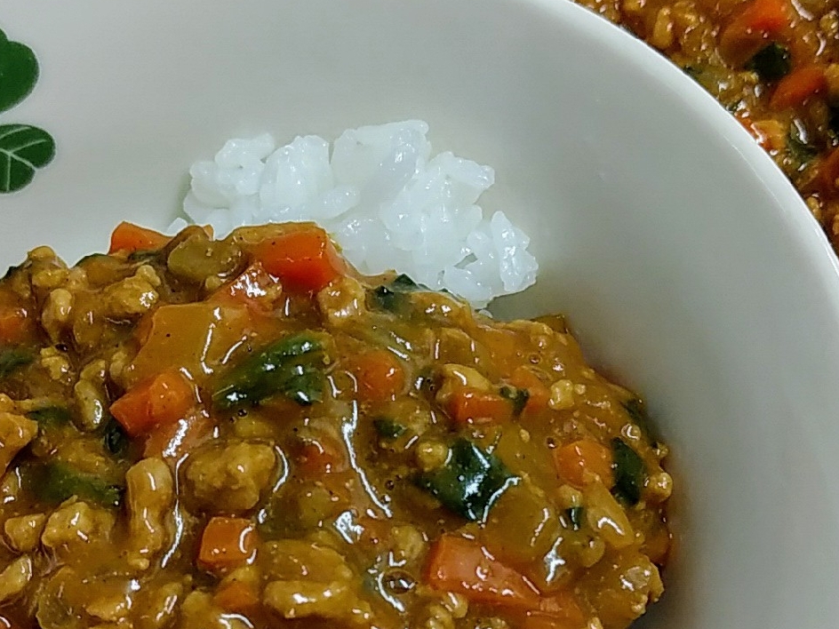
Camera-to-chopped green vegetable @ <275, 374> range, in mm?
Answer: 224 mm.
